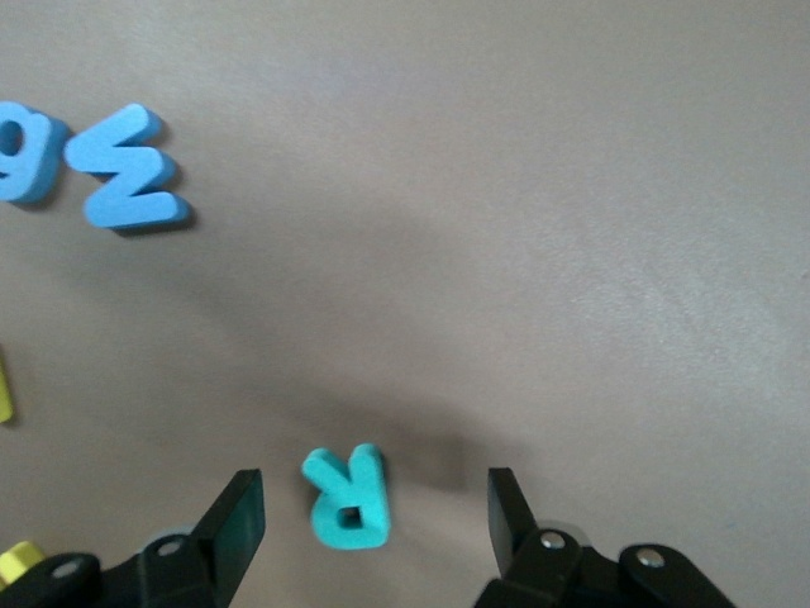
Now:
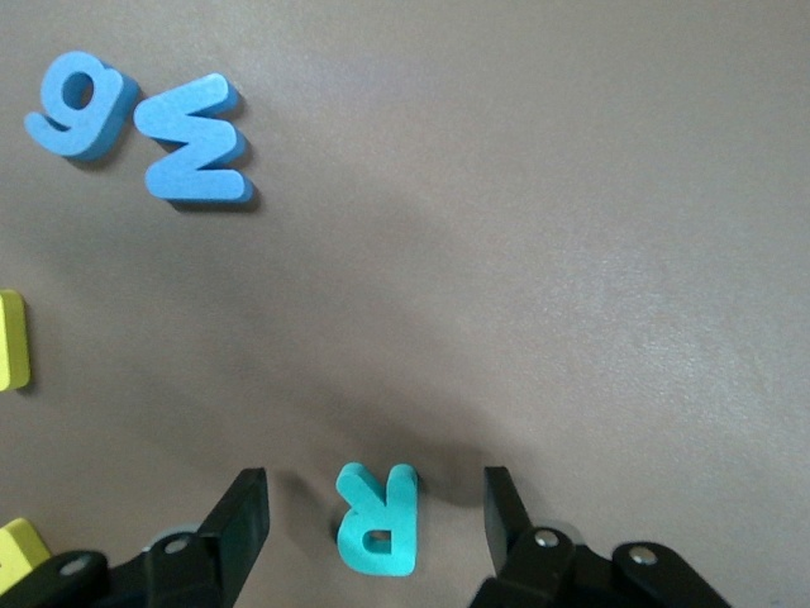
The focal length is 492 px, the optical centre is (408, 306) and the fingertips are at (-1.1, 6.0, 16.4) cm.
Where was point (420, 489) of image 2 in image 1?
[385, 464]
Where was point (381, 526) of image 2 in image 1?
[350, 503]
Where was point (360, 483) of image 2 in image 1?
[325, 465]
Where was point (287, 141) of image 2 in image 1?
[215, 157]
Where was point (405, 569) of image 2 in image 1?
[378, 541]
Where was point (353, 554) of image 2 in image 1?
[326, 532]
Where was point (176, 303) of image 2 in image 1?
[134, 323]
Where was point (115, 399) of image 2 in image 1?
[93, 419]
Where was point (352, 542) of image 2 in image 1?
[325, 521]
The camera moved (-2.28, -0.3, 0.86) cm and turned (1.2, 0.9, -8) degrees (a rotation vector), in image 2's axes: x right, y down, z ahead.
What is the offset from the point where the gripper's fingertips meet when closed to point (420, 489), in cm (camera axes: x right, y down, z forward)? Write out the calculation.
Match in image 1: (385, 464)
Lens distortion: small
Corrected for the turn = (385, 464) rotated by (-1.2, -0.9, 8) degrees = (354, 470)
Shift in x = 354 - 420 = -66 px
Pixels from centre = 354 - 408 = -54 px
Depth = (focal length * move right - pixels from centre * move ahead) / shift = (492 * (-2.28) - (-54) * 0.86) / (-66) = (-1121.76 - (-46.44)) / (-66) = -1075.32 / (-66) = 16.3 cm
Right of the camera = (x - centre x) * depth / focal length = (420 - 408) * 16.3 / 492 = 0.4 cm
Down from the camera = (y - centre y) * depth / focal length = (489 - 306) * 16.3 / 492 = 6.1 cm
From the fingertips = (right, down, depth) - fingertips = (0.4, 6.1, 16.3) - (-1.1, 6.0, 16.4) = (1.5, 0.1, -0.1) cm
Is that point where the fingertips would close? yes
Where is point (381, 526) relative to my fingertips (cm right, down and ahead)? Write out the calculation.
Match in image 1: (350, 503)
Lens distortion: small
Corrected for the turn = (350, 503) rotated by (-1.2, -0.9, 8) degrees = (314, 505)
Shift in x = 314 - 381 = -67 px
Pixels from centre = 314 - 408 = -94 px
Depth = (focal length * move right - pixels from centre * move ahead) / shift = (492 * (-2.28) - (-94) * 0.86) / (-67) = (-1121.76 - (-80.84)) / (-67) = -1040.92 / (-67) = 15.5 cm
Right of the camera = (x - centre x) * depth / focal length = (381 - 408) * 15.5 / 492 = -0.9 cm
Down from the camera = (y - centre y) * depth / focal length = (526 - 306) * 15.5 / 492 = 6.9 cm
From the fingertips = (right, down, depth) - fingertips = (-0.9, 6.9, 15.5) - (-1.1, 6.0, 16.4) = (0.2, 0.9, -0.9) cm
Is that point where the fingertips would close? yes
